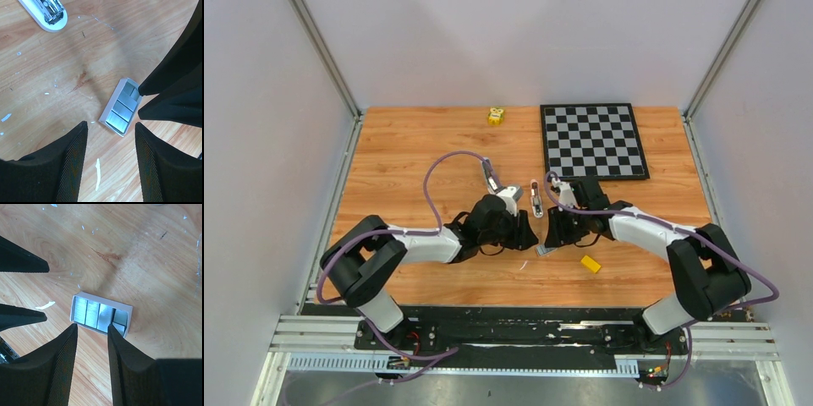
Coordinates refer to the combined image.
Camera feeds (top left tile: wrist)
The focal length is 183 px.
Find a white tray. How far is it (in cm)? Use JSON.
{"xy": [110, 102], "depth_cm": 19.5}
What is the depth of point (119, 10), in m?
0.207
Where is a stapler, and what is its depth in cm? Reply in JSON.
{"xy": [49, 14], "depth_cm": 15.6}
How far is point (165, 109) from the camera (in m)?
0.152
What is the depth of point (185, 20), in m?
0.271
